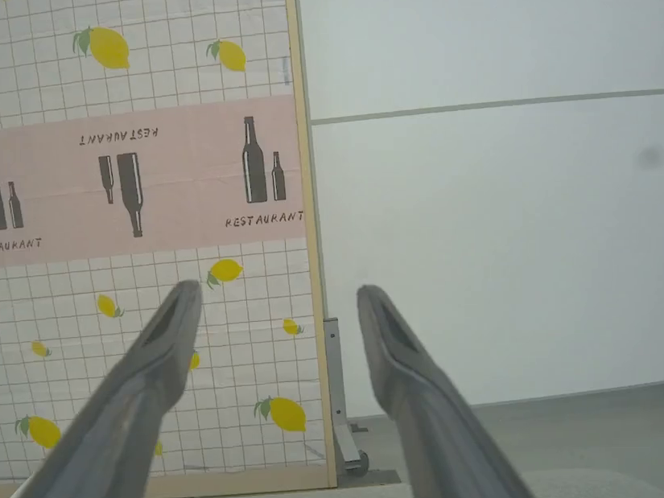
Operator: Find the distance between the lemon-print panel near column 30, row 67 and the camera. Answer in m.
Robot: 0.685 metres
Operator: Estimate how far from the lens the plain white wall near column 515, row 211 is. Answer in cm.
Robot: 101.4 centimetres
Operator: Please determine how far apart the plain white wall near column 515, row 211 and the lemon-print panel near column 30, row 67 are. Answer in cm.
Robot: 109.8 centimetres
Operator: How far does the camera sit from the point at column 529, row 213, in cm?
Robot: 101.9 centimetres
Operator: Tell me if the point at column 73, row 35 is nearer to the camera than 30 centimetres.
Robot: no
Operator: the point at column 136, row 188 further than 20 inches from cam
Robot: yes
